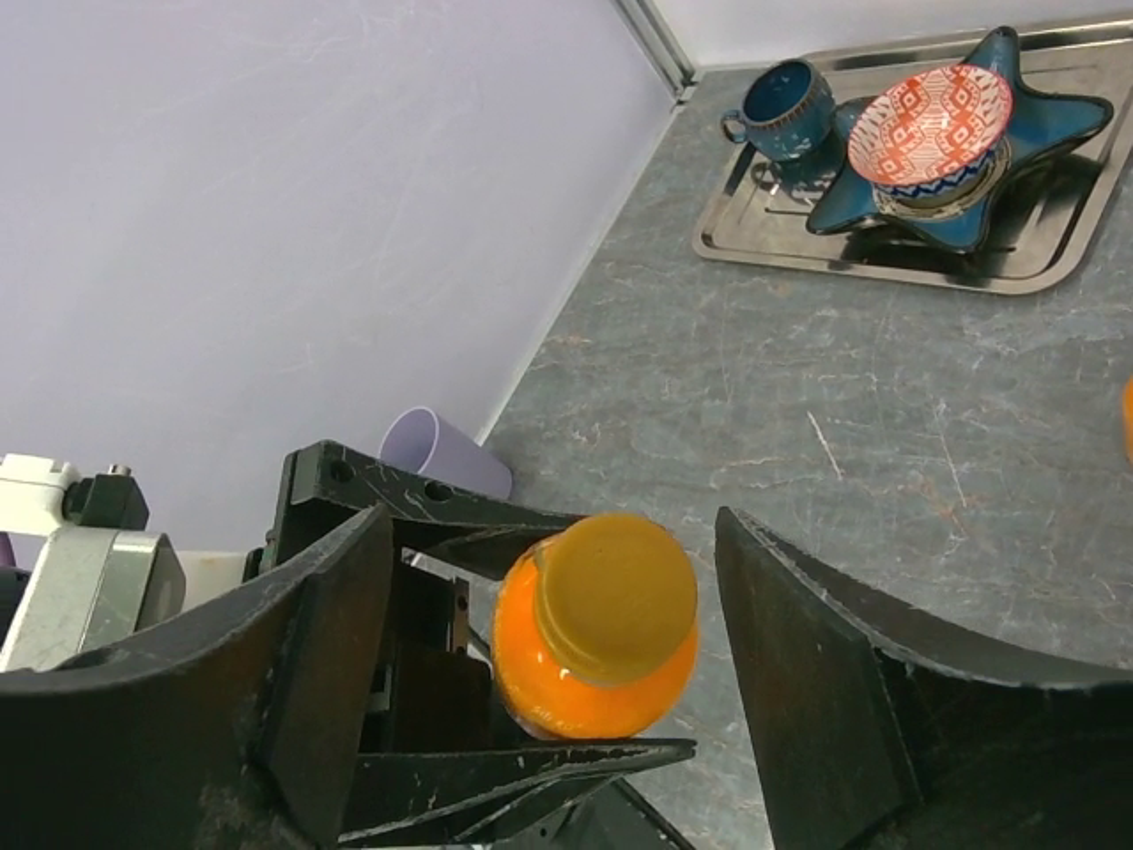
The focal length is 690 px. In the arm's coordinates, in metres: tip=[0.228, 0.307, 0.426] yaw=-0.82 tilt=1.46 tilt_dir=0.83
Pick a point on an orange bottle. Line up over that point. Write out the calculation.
Orange bottle: at (595, 610)
Where the gripper would land: (646, 573)
Gap right in the image ≈ -0.011 m
Gap up in the image ≈ -0.009 m
Image right, in the arm's axes = (cos(yaw), sin(yaw)) = (cos(-0.82), sin(-0.82)) = (0.682, -0.731)
Image up, in the arm's axes = (-sin(yaw), cos(yaw)) = (0.731, 0.682)
Move = gap right × image right + gap up × image up = -0.011 × (0.682, -0.731) + (-0.009) × (0.731, 0.682) = (-0.014, 0.002) m
New position = tip + move = (0.228, 0.307) + (-0.014, 0.002) = (0.214, 0.309) m
Distance to move = √((-0.014)² + 0.002²) = 0.014 m
Already lined up (within 0.02 m)? 0.014 < 0.02, so yes
